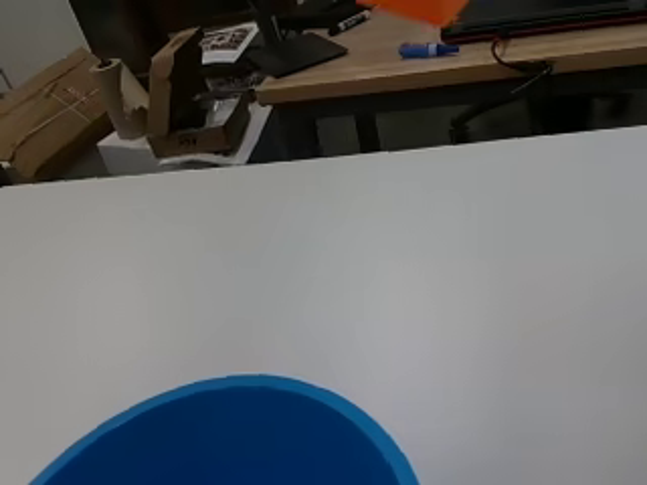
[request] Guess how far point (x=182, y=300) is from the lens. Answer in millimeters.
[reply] 485 mm
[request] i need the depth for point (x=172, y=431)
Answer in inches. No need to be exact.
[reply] 11 in
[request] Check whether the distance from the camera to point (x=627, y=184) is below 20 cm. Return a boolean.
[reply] false
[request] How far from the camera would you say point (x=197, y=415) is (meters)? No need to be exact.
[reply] 0.27 m
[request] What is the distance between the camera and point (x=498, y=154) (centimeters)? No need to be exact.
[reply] 56 cm
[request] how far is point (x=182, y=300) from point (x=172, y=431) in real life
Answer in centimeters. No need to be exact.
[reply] 23 cm
